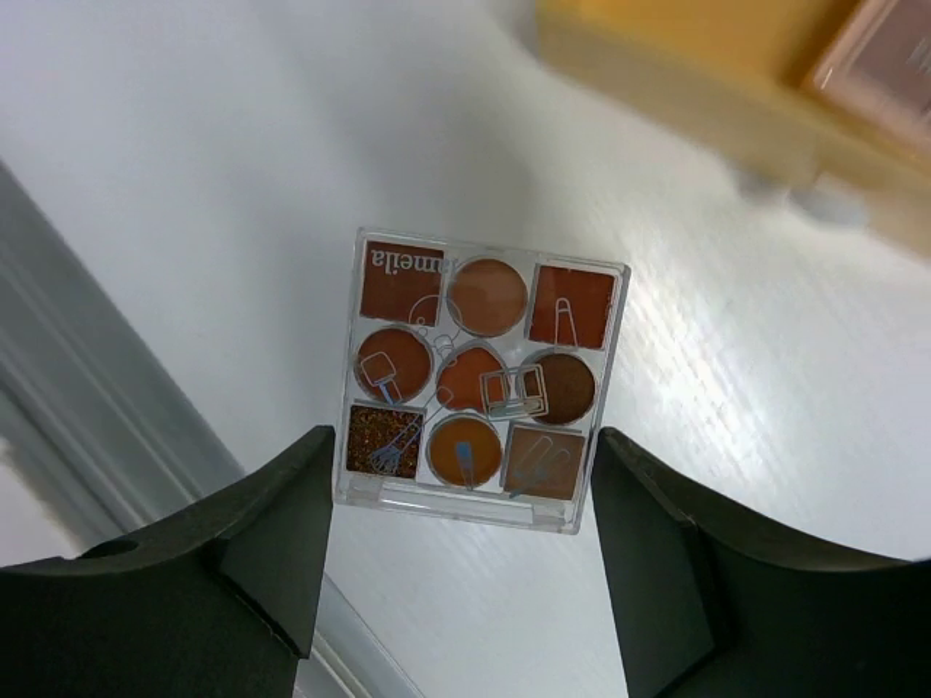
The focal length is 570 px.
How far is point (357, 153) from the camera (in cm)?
20.0
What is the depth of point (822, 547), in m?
0.073
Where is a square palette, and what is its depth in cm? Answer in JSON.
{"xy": [479, 371], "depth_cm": 13.3}
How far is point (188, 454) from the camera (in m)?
0.232
